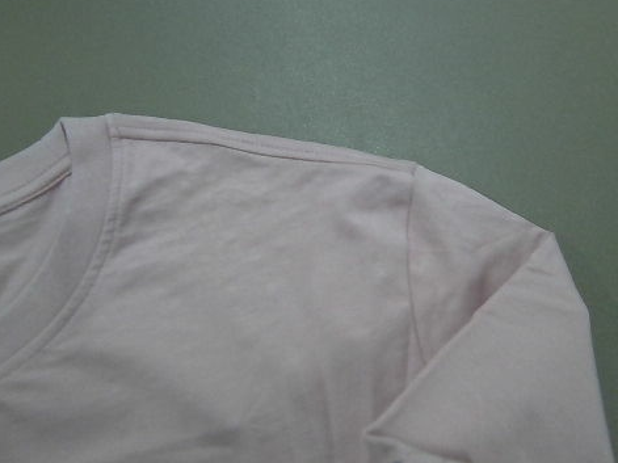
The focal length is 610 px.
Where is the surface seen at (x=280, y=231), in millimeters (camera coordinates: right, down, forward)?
(-12, 0, 250)

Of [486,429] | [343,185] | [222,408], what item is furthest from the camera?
[343,185]

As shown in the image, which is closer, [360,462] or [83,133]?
[360,462]

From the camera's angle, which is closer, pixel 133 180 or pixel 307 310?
pixel 307 310

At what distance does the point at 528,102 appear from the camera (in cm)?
27.5

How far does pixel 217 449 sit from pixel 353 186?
0.113 m

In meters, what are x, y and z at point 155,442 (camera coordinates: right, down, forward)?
(-0.053, 0.073, 0.219)

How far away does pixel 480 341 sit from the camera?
0.713 ft

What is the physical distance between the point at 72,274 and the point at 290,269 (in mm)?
84

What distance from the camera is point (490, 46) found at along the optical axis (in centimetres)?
28.8

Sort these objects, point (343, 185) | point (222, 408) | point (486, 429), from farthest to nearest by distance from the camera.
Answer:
point (343, 185)
point (222, 408)
point (486, 429)

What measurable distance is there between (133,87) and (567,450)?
231mm

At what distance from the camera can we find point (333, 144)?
0.878 ft

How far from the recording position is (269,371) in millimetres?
228

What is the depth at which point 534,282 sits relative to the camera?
236mm

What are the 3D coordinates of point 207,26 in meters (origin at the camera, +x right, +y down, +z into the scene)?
(-0.049, -0.100, 0.293)

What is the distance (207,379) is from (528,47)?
0.698ft

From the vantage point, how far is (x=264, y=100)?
0.277 metres

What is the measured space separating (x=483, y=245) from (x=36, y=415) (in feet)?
0.586

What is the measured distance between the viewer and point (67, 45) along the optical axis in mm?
289

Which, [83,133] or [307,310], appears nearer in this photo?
[307,310]

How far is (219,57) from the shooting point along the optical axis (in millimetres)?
286

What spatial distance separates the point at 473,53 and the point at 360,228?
111 mm
